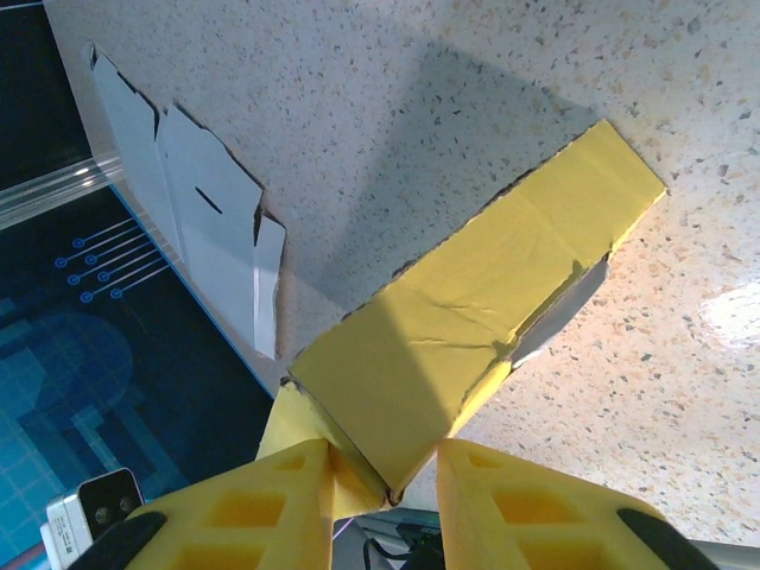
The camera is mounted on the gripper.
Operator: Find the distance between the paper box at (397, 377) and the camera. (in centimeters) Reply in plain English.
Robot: Measured from the camera, the paper box at (397, 377) is 9.4 cm away.
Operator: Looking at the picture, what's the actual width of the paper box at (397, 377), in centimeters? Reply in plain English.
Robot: Side to side, the width of the paper box at (397, 377) is about 3.4 cm.
